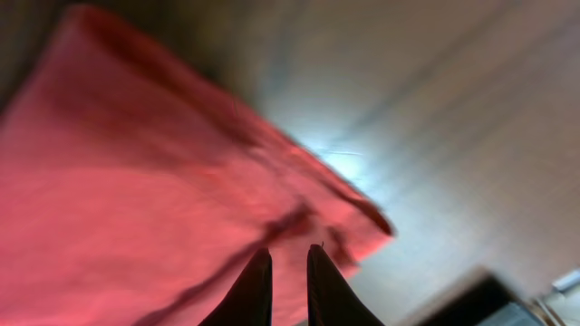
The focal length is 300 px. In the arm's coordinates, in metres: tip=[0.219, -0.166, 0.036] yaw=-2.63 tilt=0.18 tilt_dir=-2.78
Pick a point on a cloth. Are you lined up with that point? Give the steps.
Cloth: pixel (156, 182)
Where the gripper would land: (268, 190)
Gap right in the picture: about -0.049 m
Gap up in the picture: about 0.009 m
Picture right, in the arm's axes = (cos(yaw), sin(yaw)) = (cos(-2.63), sin(-2.63)) = (-0.872, -0.490)
Picture up, in the arm's axes = (-sin(yaw), cos(yaw)) = (0.490, -0.872)
Move = gap right * picture right + gap up * picture up = -0.049 * (-0.872, -0.490) + 0.009 * (0.490, -0.872) = (0.047, 0.016) m
New position = tip + move = (0.219, -0.166) + (0.047, 0.016) = (0.266, -0.150) m
Length of the move = sqrt(0.047^2 + 0.016^2) = 0.050 m
Lined up (within 0.02 m)? 0.050 >= 0.02, so no
